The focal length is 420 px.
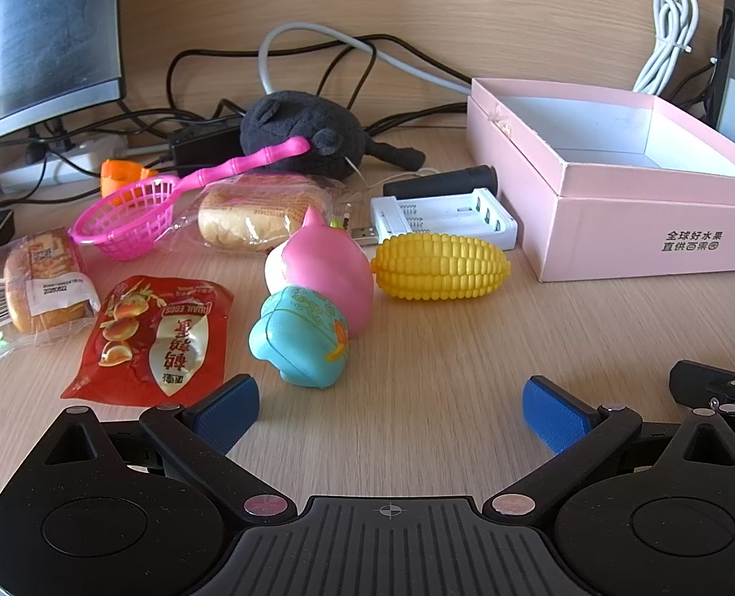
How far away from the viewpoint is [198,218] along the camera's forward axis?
22.6cm

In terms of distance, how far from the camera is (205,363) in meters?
0.15

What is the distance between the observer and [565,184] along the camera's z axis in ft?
0.55

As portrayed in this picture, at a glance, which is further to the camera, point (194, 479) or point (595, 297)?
point (595, 297)

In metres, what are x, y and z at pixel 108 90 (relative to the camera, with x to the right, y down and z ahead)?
(-0.182, -0.141, 0.225)

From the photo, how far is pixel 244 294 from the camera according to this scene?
201mm

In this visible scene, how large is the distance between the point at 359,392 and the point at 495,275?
0.268ft

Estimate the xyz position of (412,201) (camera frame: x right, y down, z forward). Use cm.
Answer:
(2.6, -5.7, 24.3)

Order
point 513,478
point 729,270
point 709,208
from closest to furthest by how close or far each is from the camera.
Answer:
point 513,478
point 709,208
point 729,270

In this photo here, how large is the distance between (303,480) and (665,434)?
10.8cm

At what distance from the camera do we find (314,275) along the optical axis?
150 mm

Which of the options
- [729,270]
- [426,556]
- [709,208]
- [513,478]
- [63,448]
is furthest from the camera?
[729,270]

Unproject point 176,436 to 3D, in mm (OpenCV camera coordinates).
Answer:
(-42, 31, 82)

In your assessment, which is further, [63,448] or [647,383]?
[647,383]

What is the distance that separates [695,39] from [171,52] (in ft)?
1.80

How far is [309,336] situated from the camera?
0.14m

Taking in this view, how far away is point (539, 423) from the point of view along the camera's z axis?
0.13m

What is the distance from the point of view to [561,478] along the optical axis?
6.6 cm

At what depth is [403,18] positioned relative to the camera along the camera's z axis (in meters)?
0.32

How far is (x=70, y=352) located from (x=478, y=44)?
0.40m

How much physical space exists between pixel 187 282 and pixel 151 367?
54 mm

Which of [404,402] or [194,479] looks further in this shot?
[404,402]

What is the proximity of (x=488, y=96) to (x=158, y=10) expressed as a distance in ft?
1.06
